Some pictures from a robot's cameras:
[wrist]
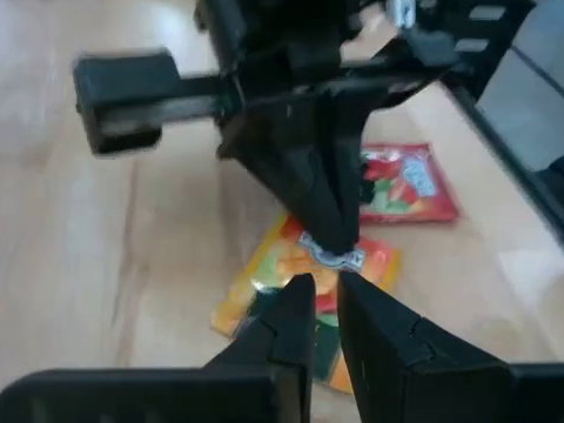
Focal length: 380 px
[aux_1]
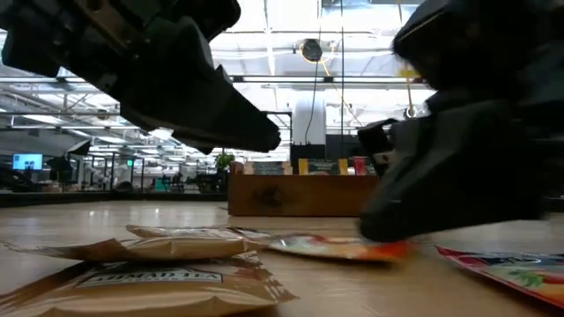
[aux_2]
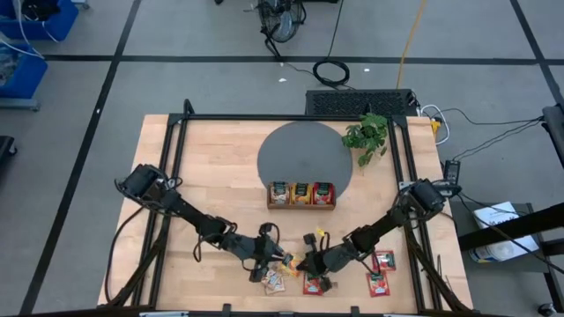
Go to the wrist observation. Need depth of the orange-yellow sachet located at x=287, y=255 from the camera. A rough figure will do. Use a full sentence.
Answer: The camera sees the orange-yellow sachet located at x=287, y=255 at a depth of 7 in.
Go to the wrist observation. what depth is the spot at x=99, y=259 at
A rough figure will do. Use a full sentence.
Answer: The distance between the lens and the spot at x=99, y=259 is 7 in.
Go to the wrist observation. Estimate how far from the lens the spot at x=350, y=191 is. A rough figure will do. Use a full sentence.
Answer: Along the camera's viewing axis, the spot at x=350, y=191 is 7 in out.
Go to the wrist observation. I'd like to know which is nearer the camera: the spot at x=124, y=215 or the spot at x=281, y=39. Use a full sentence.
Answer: Comparing how far the spot at x=124, y=215 and the spot at x=281, y=39 are from the camera, the nearer is the spot at x=281, y=39.
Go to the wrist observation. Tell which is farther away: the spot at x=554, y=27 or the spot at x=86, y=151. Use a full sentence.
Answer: Between the spot at x=554, y=27 and the spot at x=86, y=151, the object deeper in the scene is the spot at x=554, y=27.
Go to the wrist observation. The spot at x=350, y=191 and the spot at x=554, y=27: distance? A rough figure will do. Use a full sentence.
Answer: Measured point to point, the spot at x=350, y=191 and the spot at x=554, y=27 are 133 in apart.
